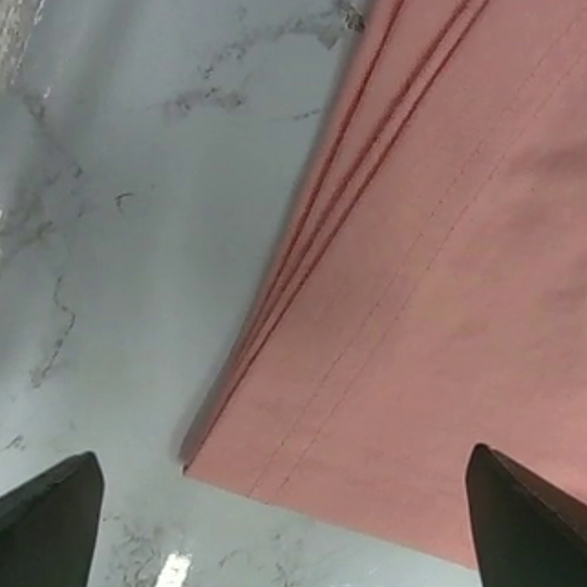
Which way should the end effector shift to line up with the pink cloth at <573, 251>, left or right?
right

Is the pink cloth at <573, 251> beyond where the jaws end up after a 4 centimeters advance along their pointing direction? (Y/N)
Y

